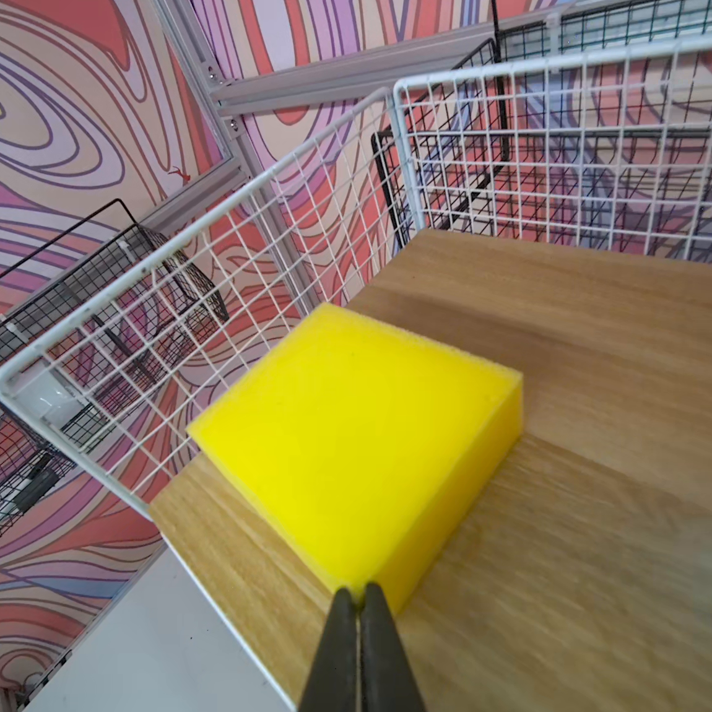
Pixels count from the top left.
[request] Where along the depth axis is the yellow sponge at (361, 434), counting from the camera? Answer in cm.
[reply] Roughly 11.8 centimeters.
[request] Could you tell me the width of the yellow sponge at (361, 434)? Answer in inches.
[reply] Just about 3.2 inches.
